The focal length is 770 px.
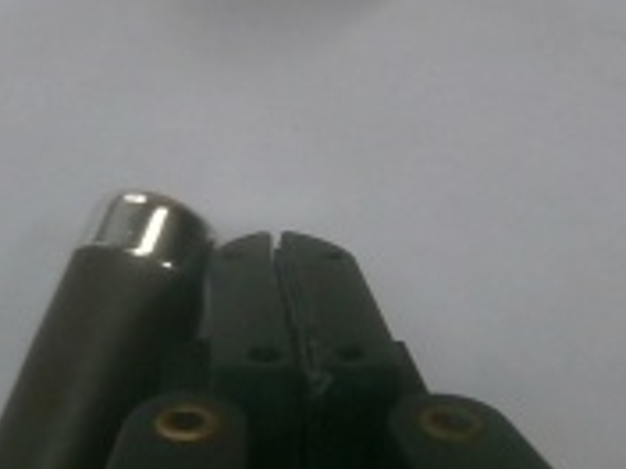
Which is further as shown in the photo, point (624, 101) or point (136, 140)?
point (624, 101)

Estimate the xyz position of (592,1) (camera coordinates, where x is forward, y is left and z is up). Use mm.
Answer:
(160, -53, 45)

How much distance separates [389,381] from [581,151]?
83 mm

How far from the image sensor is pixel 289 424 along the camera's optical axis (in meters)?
0.074

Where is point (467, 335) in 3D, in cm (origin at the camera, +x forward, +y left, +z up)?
(12.1, -2.3, -1.5)

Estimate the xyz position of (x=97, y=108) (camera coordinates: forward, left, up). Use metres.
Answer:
(0.126, 0.036, 0.021)

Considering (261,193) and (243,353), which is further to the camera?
(261,193)

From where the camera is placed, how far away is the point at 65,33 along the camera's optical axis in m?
0.132

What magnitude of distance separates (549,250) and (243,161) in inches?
2.02

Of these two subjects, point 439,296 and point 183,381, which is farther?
point 439,296

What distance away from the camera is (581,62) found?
15.2 cm

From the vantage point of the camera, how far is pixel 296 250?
0.095 meters

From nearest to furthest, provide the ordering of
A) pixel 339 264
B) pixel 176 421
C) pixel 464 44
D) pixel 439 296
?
pixel 176 421, pixel 339 264, pixel 439 296, pixel 464 44

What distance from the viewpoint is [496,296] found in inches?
4.92

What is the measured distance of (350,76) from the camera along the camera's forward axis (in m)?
0.140

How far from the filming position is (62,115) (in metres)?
0.124

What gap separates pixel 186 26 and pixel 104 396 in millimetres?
81

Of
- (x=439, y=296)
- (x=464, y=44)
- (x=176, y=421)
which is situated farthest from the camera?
(x=464, y=44)

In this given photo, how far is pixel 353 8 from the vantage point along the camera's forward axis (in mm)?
148

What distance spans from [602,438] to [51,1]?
0.378 ft

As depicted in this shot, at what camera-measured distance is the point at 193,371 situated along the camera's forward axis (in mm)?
80

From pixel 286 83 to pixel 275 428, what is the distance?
0.077 metres

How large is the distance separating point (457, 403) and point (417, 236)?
0.182ft
